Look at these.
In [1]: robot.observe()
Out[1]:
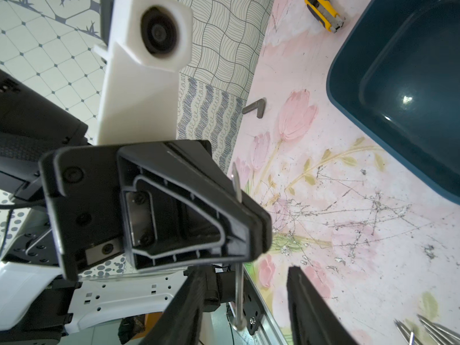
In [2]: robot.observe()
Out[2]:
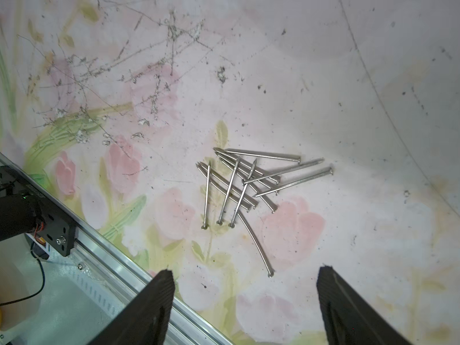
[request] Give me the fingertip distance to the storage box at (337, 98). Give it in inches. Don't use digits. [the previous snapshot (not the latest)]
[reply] ten inches
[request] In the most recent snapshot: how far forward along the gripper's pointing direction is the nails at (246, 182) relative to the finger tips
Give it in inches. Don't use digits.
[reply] four inches
